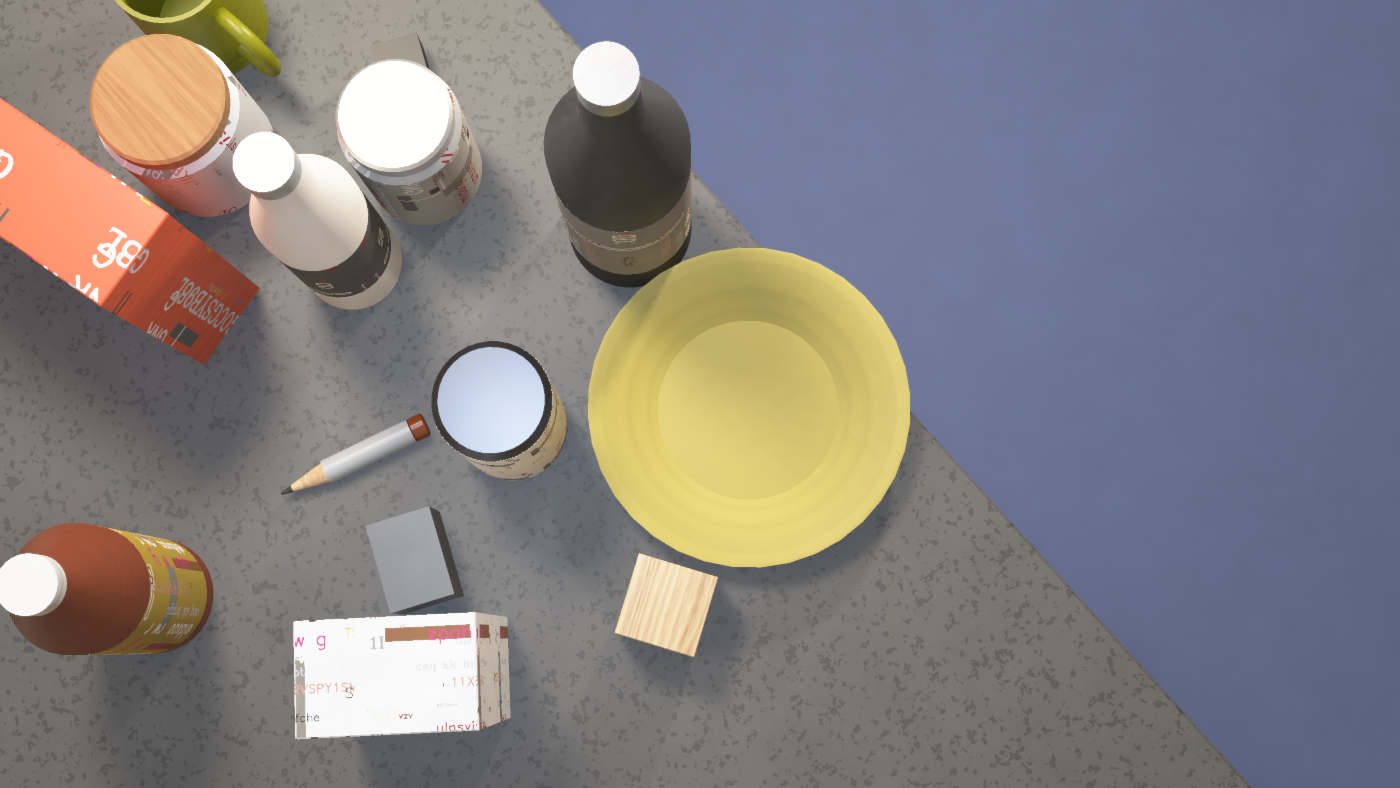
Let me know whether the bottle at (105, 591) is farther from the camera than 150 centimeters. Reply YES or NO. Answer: NO.
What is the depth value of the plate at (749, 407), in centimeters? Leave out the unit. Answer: 108.5
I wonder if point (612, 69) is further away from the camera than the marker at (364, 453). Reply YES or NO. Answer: NO.
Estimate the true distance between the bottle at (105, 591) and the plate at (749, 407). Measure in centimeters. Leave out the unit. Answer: 38.8
